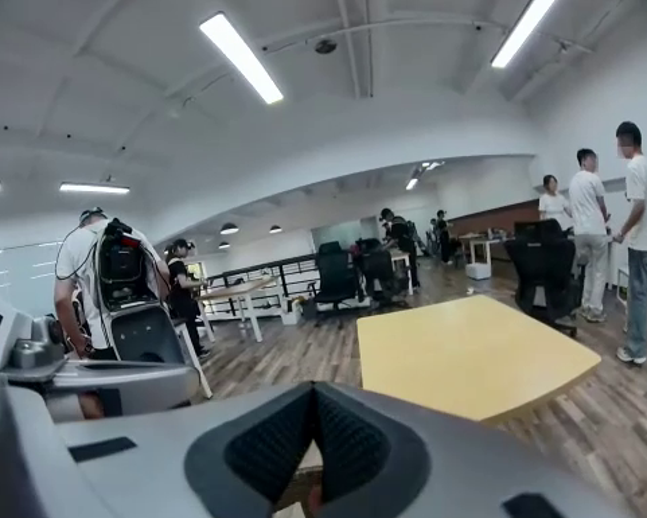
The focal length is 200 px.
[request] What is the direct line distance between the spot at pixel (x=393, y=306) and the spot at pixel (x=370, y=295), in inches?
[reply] Somewhere around 22.7 in.
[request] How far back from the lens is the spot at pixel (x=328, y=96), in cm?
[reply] That's 302.9 cm.
